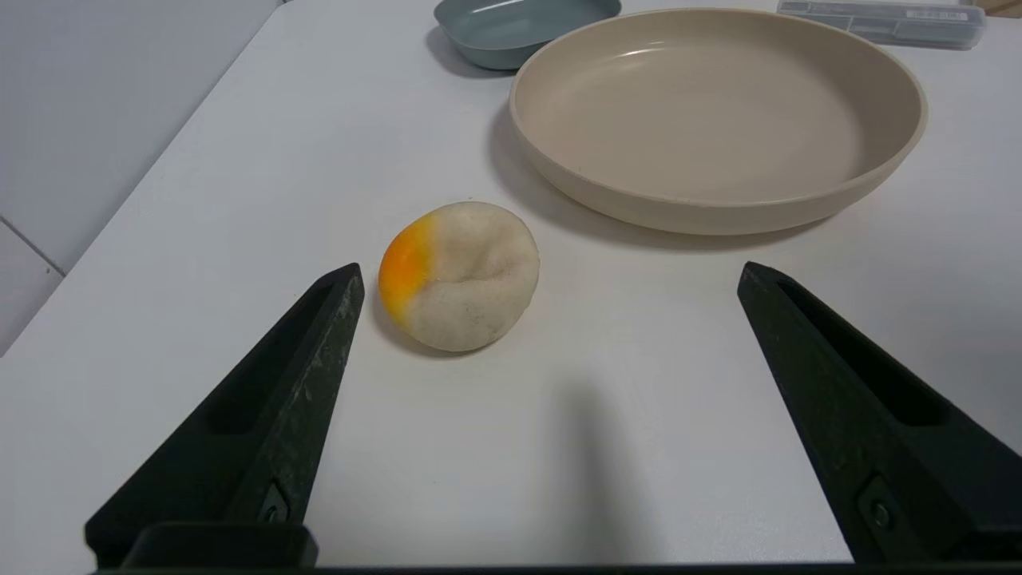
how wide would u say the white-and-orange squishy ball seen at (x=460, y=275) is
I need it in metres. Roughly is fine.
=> 0.06 m
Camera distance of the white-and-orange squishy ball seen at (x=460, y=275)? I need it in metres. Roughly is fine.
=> 0.22 m
